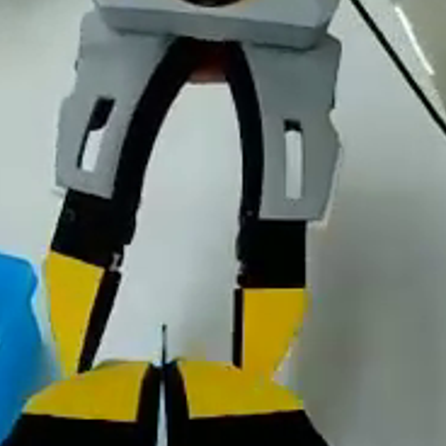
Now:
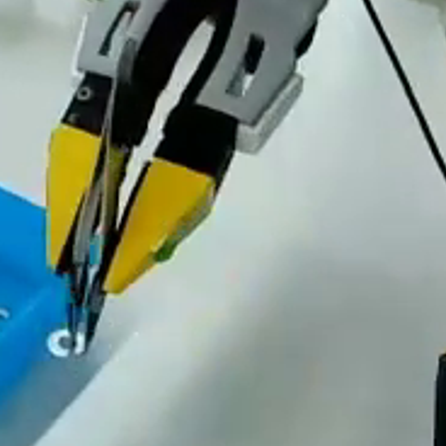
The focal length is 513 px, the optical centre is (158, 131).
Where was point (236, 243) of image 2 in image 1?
[178, 203]
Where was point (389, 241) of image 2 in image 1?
[340, 153]
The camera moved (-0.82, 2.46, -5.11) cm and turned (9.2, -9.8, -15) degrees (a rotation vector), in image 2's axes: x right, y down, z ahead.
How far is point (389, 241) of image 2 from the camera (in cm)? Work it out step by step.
In image 1: (340, 153)
Lens distortion: too large to triangulate
Depth by eye ≈ 37.2 cm
